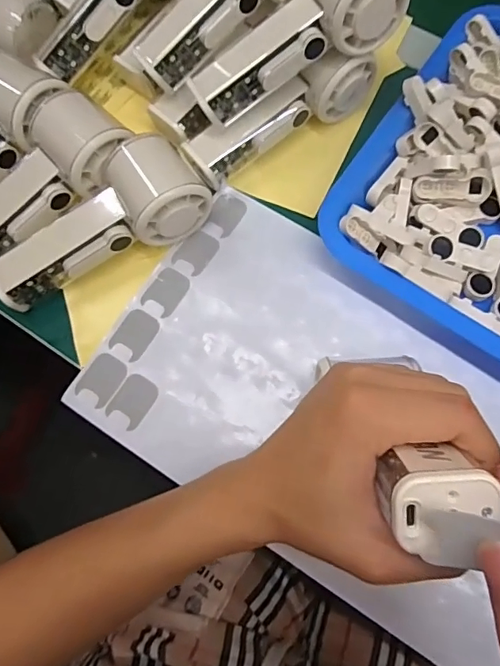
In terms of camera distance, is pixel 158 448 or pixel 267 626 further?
pixel 267 626

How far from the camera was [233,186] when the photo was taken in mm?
372

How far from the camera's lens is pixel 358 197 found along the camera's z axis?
34.2 centimetres

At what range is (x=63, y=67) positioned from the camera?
37.9 cm

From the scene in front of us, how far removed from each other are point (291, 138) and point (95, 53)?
171 millimetres

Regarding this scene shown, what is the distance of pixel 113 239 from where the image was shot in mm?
335

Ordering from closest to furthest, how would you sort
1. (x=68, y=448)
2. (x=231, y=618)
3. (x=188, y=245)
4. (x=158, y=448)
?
(x=158, y=448)
(x=188, y=245)
(x=231, y=618)
(x=68, y=448)

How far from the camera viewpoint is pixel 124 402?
0.336 metres

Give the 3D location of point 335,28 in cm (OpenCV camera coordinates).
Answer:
(5.4, -19.4, 29.8)

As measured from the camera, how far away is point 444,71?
362 millimetres

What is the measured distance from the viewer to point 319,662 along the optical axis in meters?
0.459

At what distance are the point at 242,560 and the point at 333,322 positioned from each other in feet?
0.854

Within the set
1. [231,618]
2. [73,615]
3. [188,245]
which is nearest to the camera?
[73,615]

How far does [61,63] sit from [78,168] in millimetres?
114

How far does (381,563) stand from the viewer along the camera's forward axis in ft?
0.628

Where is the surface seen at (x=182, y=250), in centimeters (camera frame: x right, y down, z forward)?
(-4.9, -6.1, 36.0)

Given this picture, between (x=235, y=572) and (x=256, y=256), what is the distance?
0.964ft

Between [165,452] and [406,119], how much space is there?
0.946ft

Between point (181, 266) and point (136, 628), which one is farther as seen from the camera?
point (136, 628)

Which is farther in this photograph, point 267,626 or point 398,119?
point 267,626

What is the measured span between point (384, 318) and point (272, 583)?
285 millimetres

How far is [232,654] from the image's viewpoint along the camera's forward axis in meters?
0.422

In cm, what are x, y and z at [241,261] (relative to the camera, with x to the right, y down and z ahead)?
(-0.6, -5.3, 35.9)
